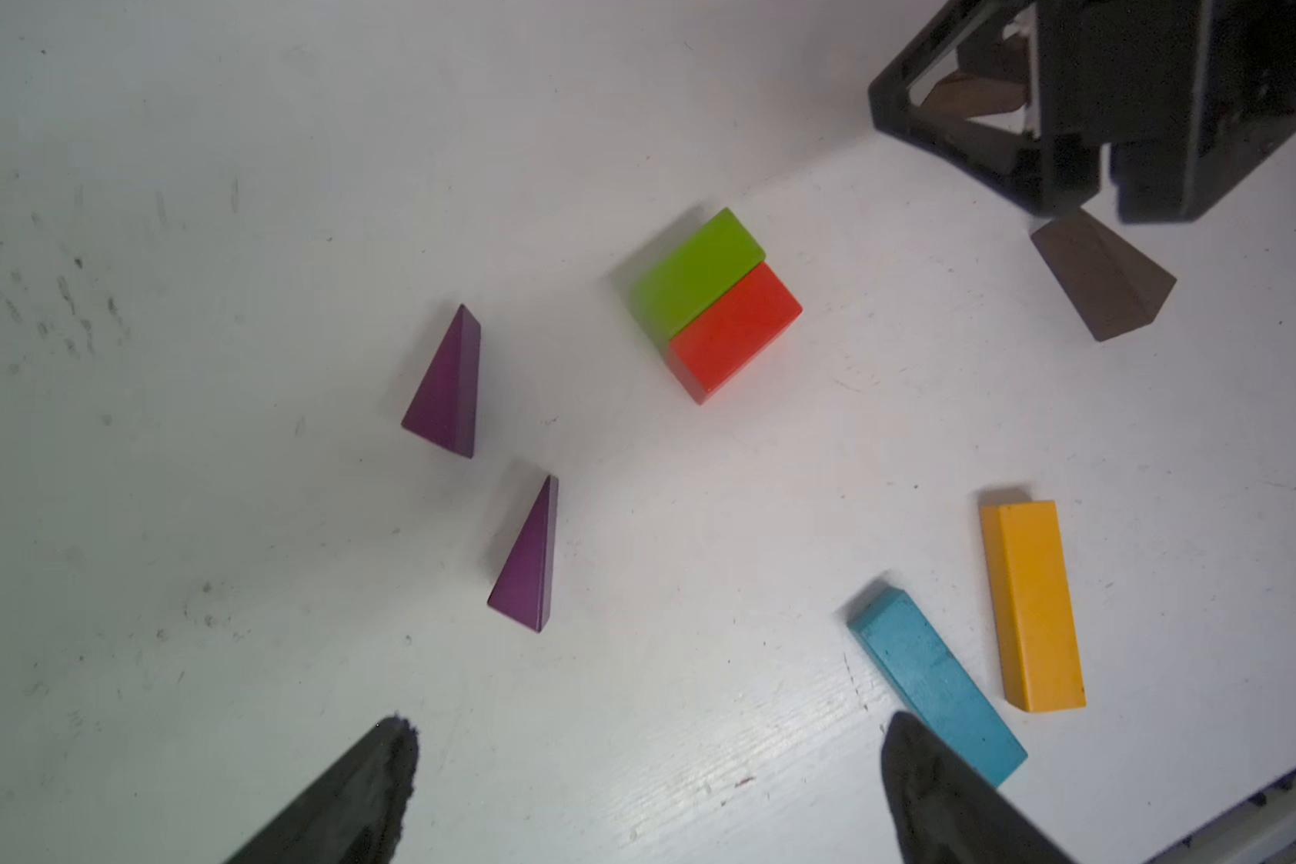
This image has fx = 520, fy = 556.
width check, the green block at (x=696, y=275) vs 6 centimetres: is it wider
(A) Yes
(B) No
(B)
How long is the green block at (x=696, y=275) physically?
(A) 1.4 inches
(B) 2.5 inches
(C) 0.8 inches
(B)
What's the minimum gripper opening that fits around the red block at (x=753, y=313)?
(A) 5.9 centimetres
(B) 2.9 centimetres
(B)
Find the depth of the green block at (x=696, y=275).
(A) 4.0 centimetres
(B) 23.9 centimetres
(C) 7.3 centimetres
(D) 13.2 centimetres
(B)
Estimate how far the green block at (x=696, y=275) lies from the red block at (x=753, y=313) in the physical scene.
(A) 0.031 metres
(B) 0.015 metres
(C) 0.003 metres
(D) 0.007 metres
(A)
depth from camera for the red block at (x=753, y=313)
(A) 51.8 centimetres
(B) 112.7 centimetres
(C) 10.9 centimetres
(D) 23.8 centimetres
(D)
